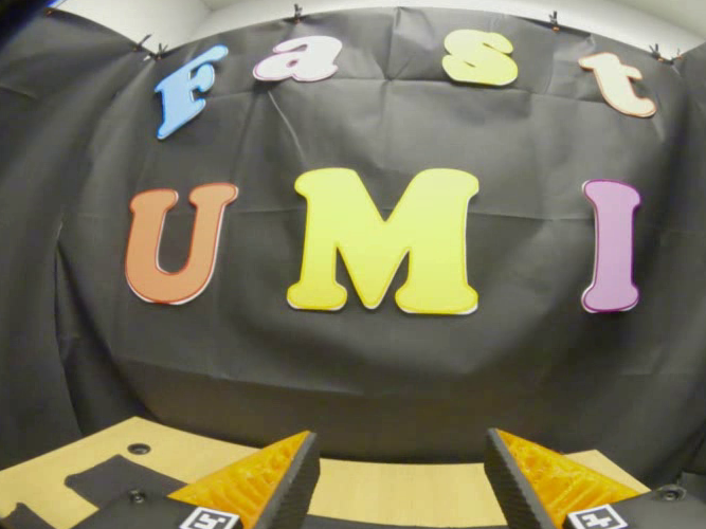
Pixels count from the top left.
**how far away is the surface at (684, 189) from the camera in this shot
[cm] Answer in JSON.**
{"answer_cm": 55.1}

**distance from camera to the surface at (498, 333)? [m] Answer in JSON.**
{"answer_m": 0.567}

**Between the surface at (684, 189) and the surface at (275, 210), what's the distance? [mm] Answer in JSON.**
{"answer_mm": 1003}

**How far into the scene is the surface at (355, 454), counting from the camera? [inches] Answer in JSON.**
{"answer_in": 23.2}

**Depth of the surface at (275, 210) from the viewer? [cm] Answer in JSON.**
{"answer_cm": 68.5}

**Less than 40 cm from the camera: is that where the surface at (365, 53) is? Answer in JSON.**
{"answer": false}

